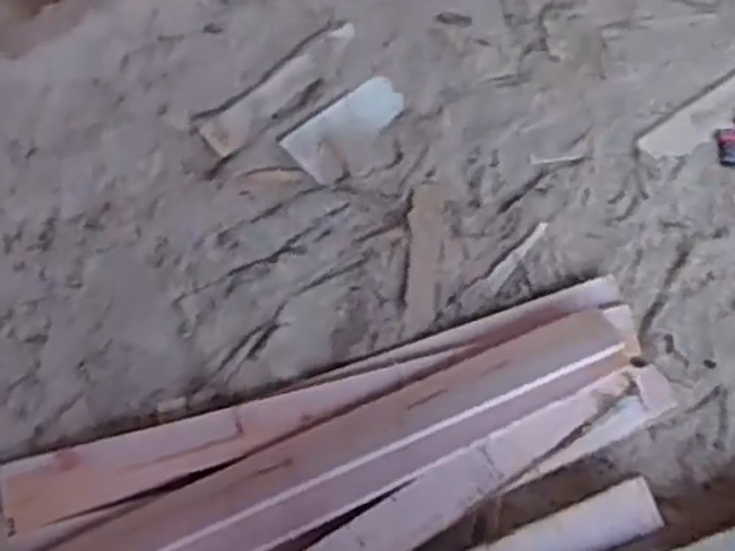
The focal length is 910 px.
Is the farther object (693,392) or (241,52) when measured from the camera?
(241,52)

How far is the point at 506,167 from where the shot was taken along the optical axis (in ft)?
6.006

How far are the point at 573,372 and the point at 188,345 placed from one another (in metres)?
0.718

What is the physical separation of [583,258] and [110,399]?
94.0cm

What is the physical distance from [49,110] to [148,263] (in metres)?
0.372

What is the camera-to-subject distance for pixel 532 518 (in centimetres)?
156.1

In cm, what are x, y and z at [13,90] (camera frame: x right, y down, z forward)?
(-70.8, -36.9, 179.0)

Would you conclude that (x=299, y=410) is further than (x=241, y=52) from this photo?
No

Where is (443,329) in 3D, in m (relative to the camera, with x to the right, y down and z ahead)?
(0.141, 0.103, 1.724)

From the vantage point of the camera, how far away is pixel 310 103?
6.009 feet

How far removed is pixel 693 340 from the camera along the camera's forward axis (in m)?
1.711

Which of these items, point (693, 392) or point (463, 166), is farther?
point (463, 166)

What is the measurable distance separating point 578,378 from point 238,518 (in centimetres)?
63.7

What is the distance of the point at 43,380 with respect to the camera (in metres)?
1.718

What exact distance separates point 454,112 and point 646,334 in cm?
57.6

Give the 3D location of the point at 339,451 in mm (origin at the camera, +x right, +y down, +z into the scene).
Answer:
(-50, 306, 1576)

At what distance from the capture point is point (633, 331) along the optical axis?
163.4 centimetres

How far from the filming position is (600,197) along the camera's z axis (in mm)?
1791

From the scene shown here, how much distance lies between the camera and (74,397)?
5.614 ft

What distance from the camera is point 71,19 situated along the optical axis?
181.2cm

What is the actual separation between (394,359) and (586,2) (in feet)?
2.869
